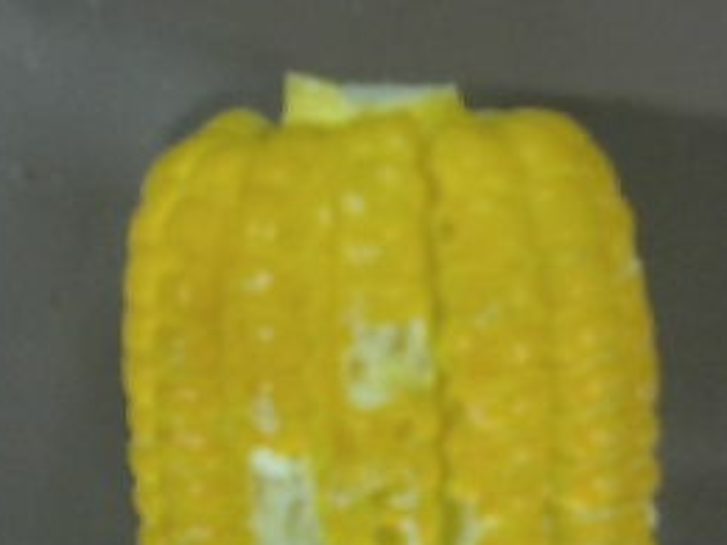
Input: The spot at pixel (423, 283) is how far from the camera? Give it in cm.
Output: Its depth is about 12 centimeters.
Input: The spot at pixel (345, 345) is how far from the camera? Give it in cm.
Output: Its depth is about 11 centimeters.
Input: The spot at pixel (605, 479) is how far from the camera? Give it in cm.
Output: Its depth is about 12 centimeters.
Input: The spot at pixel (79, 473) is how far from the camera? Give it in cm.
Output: Its depth is about 15 centimeters.
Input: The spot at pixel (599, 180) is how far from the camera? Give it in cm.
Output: Its depth is about 12 centimeters.
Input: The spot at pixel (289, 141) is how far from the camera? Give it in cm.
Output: Its depth is about 12 centimeters.
